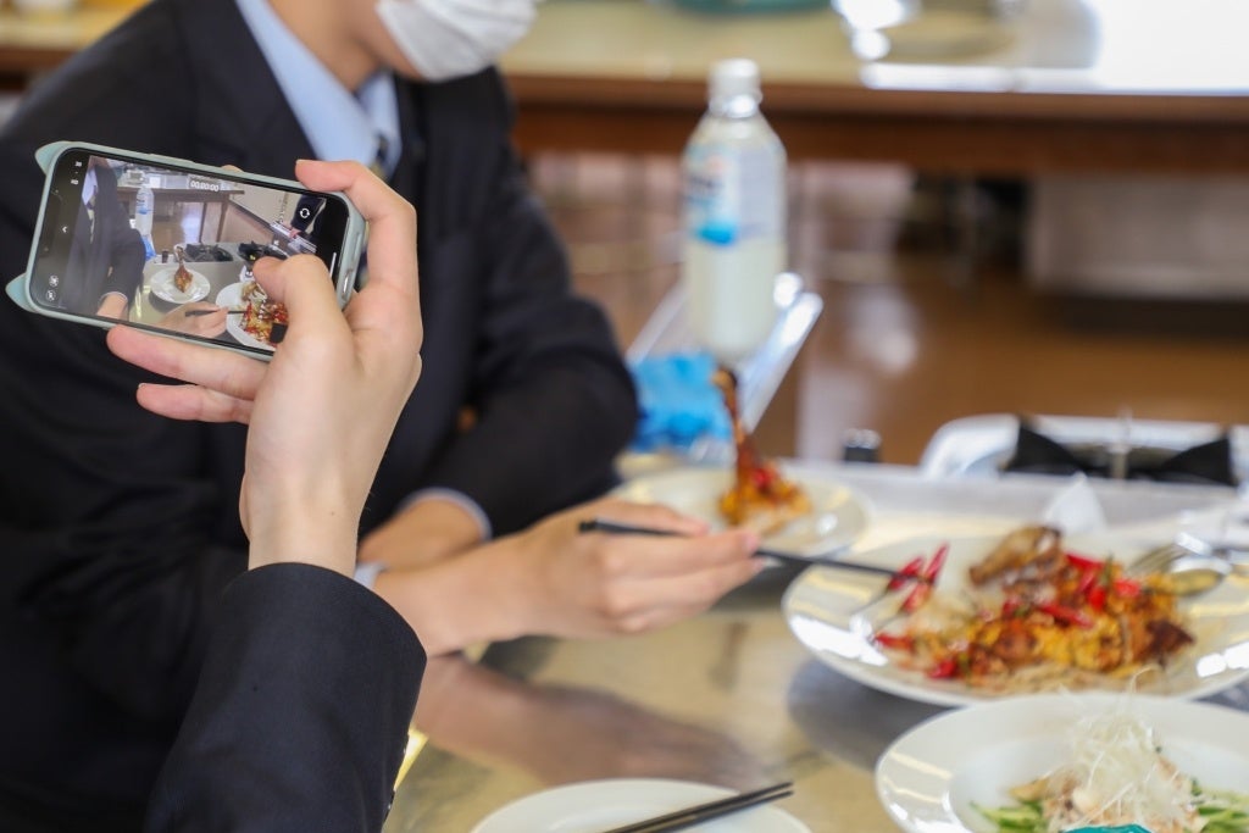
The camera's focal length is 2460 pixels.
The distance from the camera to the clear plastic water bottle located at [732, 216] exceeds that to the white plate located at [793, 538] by 0.25 m.
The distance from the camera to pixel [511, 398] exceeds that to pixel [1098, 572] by 0.30 m.
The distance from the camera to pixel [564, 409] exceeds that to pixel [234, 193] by 0.44 m.
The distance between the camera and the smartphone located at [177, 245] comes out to 1.18 m.
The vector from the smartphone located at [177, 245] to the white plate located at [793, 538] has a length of 0.45 m.
